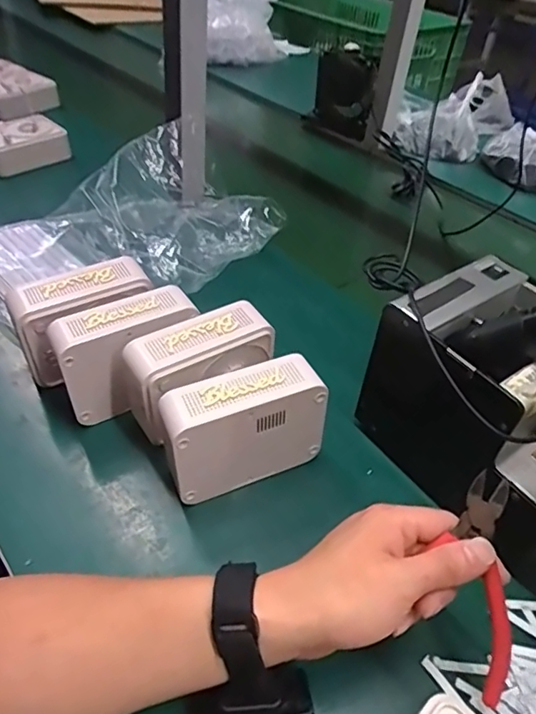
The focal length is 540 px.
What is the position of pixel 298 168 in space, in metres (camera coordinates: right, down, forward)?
(0.061, -0.381, 1.085)

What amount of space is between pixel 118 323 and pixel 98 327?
0.054ft

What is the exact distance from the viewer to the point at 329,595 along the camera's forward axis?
0.963 feet

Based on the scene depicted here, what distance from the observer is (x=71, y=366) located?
17.44 inches

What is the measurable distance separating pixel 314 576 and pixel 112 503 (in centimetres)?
20.8

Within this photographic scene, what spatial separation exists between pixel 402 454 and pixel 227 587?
0.946 feet

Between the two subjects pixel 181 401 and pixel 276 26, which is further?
pixel 276 26

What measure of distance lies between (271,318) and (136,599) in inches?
29.74

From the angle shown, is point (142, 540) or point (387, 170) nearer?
point (142, 540)

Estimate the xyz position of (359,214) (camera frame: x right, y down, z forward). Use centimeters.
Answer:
(18.6, -29.2, 109.7)

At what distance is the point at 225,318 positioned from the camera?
0.456 metres

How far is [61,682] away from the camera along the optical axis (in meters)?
0.299

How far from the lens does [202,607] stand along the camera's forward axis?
0.993 feet

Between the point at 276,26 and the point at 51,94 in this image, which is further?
the point at 276,26

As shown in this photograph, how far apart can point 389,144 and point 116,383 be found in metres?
0.772

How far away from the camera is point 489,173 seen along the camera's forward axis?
3.229ft

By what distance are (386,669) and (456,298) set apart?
0.268 metres

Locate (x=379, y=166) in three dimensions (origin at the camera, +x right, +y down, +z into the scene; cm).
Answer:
(22.3, -37.9, 106.8)

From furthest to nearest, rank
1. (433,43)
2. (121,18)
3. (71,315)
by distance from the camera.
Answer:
(433,43), (121,18), (71,315)

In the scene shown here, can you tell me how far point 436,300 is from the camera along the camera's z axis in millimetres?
407

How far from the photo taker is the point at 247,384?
15.97 inches

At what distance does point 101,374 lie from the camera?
18.27 inches

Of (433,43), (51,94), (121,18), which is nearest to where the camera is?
(51,94)
